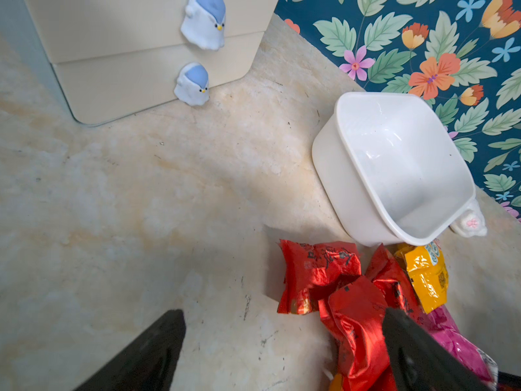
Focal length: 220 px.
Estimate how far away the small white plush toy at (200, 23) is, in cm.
14.1
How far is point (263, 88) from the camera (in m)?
0.272
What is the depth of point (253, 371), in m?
0.156
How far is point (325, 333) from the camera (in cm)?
19.3
